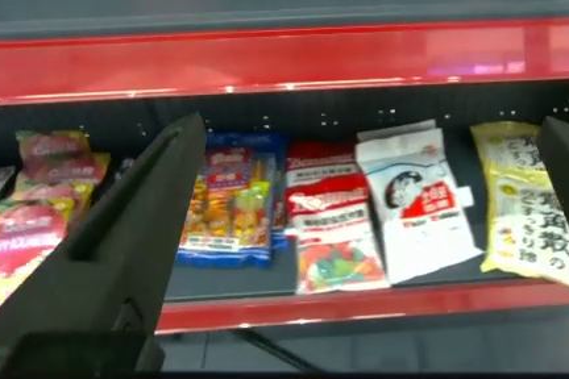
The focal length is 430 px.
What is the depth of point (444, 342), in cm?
92.3
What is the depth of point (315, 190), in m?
0.64
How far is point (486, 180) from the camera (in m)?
0.69
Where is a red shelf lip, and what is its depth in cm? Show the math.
Location: (179, 63)
Edges: (340, 26), (343, 87)
Apparent span = √((343 - 340)² + (87 - 26)²) = 61 px
True span ≈ 3.8 cm
Depth = focal length · true span / apparent span = 430 · 3.8 / 61 = 26.8 cm
